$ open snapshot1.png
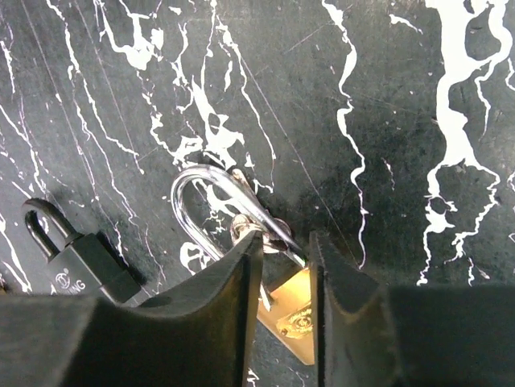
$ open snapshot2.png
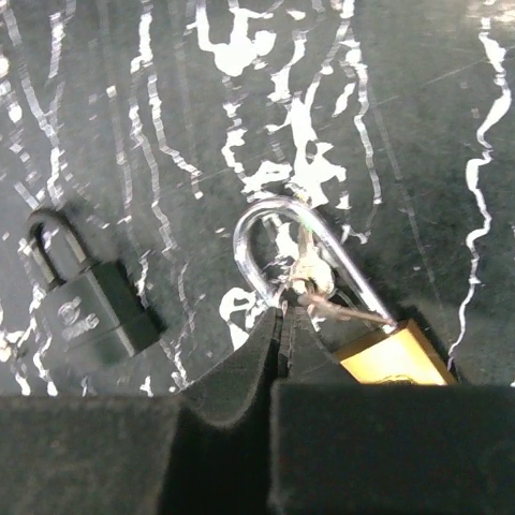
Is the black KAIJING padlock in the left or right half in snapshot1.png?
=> Left
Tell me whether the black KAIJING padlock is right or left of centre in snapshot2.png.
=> Left
